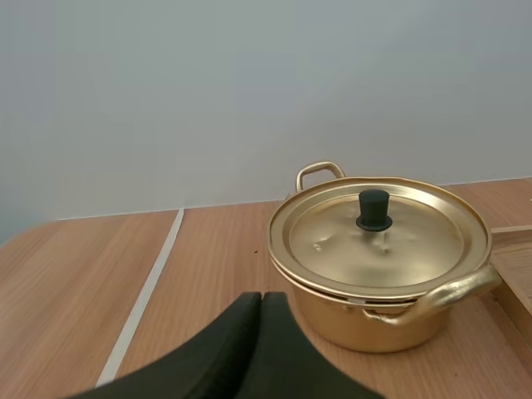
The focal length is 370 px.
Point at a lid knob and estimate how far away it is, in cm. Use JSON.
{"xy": [373, 209], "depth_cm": 27.1}
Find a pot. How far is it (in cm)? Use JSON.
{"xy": [363, 321], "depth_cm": 24.2}
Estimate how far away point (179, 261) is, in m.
0.395
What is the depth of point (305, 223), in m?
0.308
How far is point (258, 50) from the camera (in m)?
0.401
